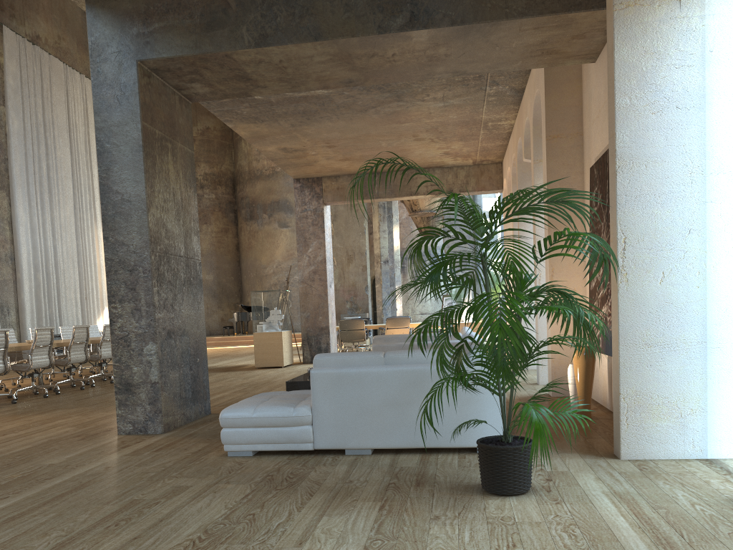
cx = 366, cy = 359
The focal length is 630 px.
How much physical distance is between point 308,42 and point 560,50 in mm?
2260

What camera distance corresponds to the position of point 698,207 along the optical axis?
381 cm

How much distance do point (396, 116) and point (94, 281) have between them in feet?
44.8

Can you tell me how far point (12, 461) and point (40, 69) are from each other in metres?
16.5

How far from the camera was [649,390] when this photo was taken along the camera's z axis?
12.9 feet

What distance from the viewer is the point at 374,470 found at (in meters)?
4.01

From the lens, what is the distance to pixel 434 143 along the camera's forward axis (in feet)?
35.4

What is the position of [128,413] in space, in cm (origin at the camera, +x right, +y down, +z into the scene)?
(-216, 48, 570)

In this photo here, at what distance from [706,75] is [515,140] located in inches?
1121

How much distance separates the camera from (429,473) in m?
3.88

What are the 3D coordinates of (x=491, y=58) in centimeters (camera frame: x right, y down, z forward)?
(114, -275, 573)

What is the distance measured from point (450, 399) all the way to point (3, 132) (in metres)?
16.4

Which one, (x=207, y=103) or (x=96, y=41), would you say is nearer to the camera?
(x=96, y=41)

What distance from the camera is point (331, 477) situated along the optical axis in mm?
3882

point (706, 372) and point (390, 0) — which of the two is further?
point (390, 0)

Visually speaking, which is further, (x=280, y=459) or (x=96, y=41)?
(x=96, y=41)

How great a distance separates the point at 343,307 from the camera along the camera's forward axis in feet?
66.2

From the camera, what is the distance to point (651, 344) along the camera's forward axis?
3905 millimetres

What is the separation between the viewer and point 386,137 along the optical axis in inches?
406

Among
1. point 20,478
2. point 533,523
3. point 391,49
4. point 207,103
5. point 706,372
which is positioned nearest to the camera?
point 533,523

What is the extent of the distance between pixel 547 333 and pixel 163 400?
13.5ft

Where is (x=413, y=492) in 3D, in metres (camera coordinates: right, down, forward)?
(0.26, 0.73, 3.48)

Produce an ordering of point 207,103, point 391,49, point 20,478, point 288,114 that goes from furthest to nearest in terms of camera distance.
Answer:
point 288,114 > point 207,103 > point 391,49 > point 20,478
